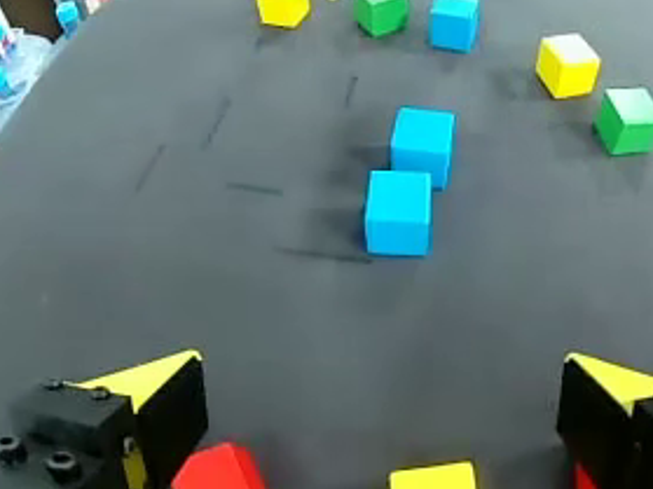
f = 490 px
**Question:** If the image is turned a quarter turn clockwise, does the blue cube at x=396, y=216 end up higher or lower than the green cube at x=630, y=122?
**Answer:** Higher.

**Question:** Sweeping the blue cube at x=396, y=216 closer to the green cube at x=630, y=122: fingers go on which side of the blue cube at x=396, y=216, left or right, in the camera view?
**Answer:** Left.

